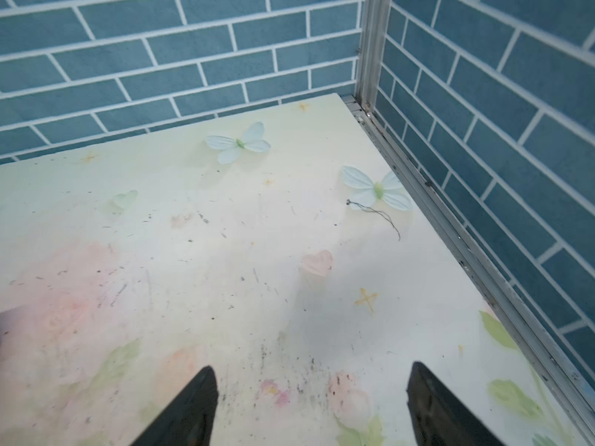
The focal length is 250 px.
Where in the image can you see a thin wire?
[372, 210]

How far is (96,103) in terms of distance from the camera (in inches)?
17.11

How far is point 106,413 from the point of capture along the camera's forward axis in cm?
22.6

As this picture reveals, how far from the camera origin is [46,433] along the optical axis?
22.1 cm

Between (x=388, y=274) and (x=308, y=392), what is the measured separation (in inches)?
5.57

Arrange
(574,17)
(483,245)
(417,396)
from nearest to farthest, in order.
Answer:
(417,396) → (574,17) → (483,245)

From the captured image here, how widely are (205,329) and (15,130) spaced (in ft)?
1.521

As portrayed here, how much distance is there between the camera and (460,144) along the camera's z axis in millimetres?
337

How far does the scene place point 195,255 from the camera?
31.6 centimetres

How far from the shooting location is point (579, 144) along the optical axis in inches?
8.25

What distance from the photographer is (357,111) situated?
0.512 metres

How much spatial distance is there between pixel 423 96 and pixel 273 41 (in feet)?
0.852

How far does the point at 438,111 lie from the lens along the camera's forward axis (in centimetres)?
36.2

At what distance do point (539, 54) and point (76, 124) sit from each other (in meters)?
0.632

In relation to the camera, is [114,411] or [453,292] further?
[453,292]

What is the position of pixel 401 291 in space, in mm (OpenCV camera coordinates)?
(115, 71, 269)

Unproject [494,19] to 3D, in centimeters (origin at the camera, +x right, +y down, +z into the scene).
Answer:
(20.4, -19.6, 25.9)

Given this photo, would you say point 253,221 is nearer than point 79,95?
Yes
